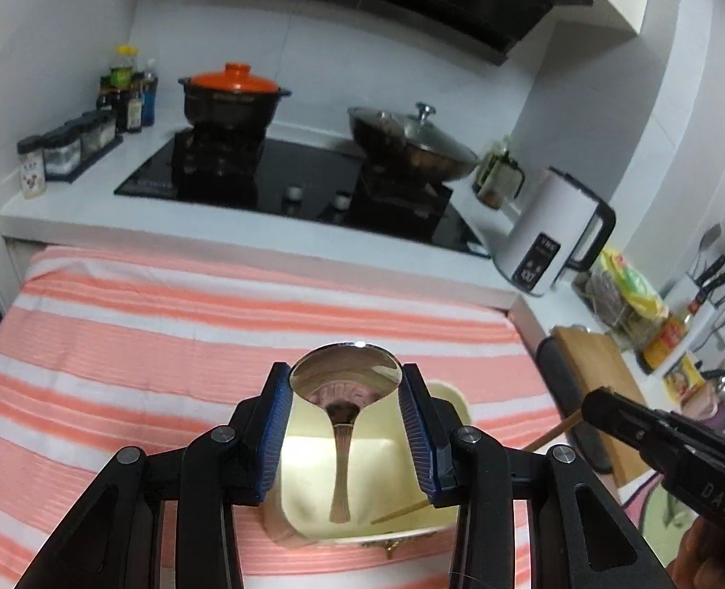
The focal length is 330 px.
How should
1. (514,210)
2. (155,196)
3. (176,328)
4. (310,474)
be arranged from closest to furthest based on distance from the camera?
(310,474) → (176,328) → (155,196) → (514,210)

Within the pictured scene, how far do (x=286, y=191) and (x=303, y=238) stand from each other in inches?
4.53

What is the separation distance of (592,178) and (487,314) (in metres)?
0.482

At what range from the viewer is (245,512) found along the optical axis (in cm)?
24.0

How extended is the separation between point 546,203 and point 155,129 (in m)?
0.969

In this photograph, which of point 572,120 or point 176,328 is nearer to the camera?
point 176,328

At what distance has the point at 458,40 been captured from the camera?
702 millimetres

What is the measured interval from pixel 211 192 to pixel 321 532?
53.4cm

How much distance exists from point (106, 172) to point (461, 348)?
2.449 ft

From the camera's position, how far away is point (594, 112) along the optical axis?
1.989 ft

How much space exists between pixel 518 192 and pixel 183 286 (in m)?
0.963

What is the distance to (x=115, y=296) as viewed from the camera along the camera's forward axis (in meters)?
0.349

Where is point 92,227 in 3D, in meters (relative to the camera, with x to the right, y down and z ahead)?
(-0.406, -0.101, 0.360)

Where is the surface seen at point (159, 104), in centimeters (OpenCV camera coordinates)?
(-59.4, -56.6, 70.8)

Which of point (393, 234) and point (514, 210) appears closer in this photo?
point (393, 234)

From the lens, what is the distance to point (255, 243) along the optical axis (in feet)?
1.474

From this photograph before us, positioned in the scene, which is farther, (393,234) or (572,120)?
(572,120)

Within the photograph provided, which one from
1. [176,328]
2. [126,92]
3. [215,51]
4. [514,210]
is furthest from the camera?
[514,210]

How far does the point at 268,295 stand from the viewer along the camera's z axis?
1.451ft

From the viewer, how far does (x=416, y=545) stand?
0.855 feet

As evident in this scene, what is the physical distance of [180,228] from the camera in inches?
16.56

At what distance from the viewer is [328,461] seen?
0.307 m

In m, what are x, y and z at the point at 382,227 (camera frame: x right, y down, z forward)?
(0.037, -0.126, 0.601)
